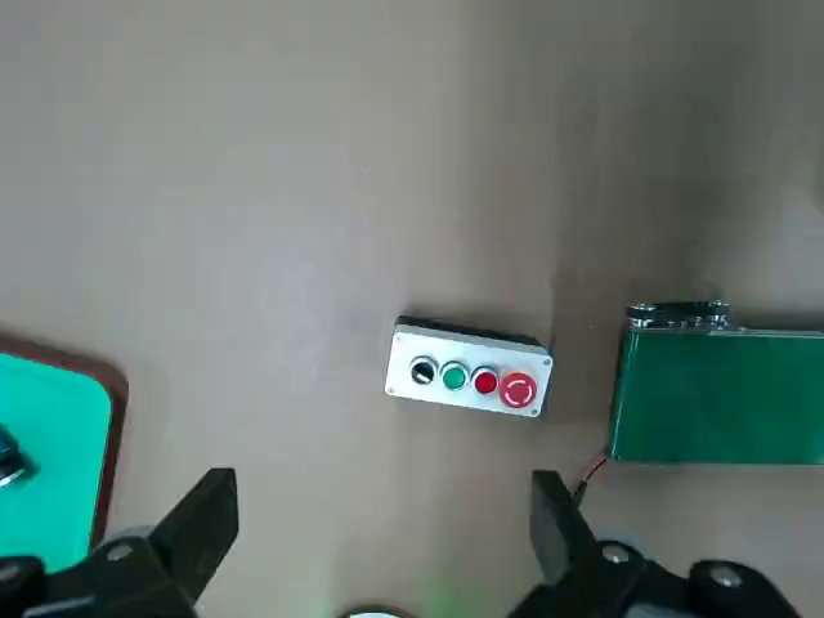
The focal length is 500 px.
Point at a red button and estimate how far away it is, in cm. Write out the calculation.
Pixel: (519, 389)
Opposite edges: (501, 390), (536, 390)
Size in pixels = 536 − 501 = 35 px
Real size ≈ 3.6 cm
Distance = focal length × real size / size in pixels = 500 × 3.6 / 35 = 51.4 cm
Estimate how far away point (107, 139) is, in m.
0.528
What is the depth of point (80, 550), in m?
0.629
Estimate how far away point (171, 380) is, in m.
0.596
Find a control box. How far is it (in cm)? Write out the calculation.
Pixel: (442, 363)
Opposite edges: (391, 355), (548, 380)
Size in pixels = √((548 − 391)² + (380 − 355)²) = 159 px
Real size ≈ 16.9 cm
Distance = focal length × real size / size in pixels = 500 × 16.9 / 159 = 53.1 cm
